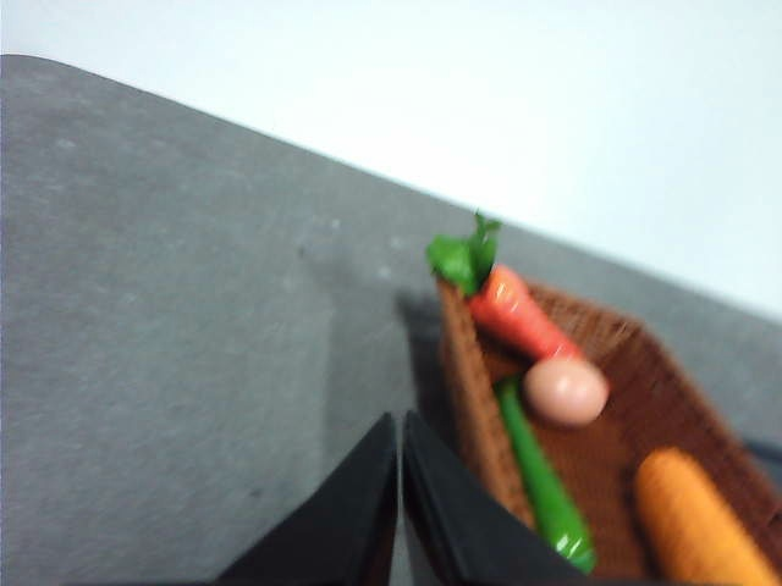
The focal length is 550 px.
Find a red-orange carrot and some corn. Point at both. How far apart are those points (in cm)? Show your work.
Red-orange carrot: pixel (519, 311), depth ~ 39.7 cm
Corn: pixel (697, 519), depth ~ 29.8 cm
Difference across the image ~ 13.0 cm
Depth difference = 39.7 - 29.8 = 9.9 cm
Distance = sqrt(difference across the image**2 + depth difference**2) = sqrt(13.0**2 + 9.9**2) = 16.3 cm
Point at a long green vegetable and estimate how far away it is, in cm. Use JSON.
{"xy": [544, 482], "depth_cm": 28.0}
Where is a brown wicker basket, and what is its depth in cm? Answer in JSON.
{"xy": [462, 379], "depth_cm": 30.7}
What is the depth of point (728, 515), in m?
0.305
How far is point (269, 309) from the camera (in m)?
0.394
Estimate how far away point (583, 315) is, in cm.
45.7
